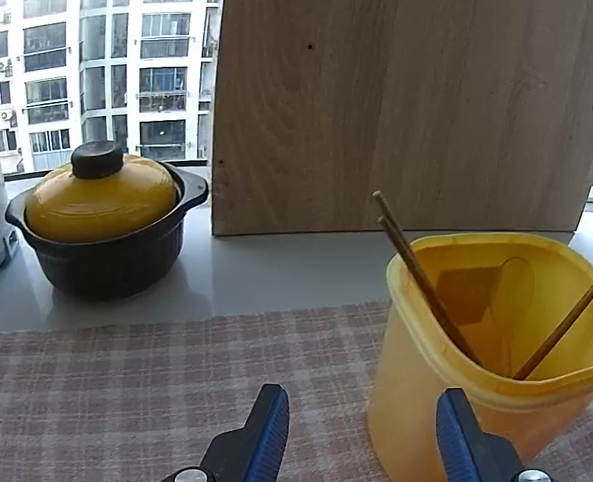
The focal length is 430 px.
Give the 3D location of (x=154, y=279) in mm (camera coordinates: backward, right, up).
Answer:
(-381, -131, -33)

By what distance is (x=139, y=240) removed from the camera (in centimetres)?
33.4

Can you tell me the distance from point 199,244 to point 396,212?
229mm

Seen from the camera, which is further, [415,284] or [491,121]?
[491,121]

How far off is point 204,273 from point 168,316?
66 mm

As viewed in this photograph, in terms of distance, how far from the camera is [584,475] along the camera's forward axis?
9.46 inches

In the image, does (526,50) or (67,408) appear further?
(526,50)

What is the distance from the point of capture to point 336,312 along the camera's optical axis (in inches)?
15.06

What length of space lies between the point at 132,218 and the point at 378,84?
0.270 metres

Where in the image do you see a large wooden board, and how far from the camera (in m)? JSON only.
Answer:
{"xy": [414, 77], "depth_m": 0.425}

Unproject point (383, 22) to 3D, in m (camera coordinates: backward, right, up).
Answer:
(-0.389, 0.079, 0.221)

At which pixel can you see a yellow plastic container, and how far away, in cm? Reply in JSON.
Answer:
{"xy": [498, 378], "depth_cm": 14.9}

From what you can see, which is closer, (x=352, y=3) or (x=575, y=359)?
(x=575, y=359)

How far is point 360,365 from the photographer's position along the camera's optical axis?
0.333 metres

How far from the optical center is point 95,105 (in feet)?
1.554

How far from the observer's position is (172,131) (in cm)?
52.7

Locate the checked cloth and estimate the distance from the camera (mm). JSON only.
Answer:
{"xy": [76, 393], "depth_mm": 281}

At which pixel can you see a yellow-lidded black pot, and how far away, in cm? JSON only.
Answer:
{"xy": [104, 232], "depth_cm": 33.0}

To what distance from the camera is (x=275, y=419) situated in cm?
10.0

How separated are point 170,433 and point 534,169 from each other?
0.529 metres

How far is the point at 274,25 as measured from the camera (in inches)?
14.78
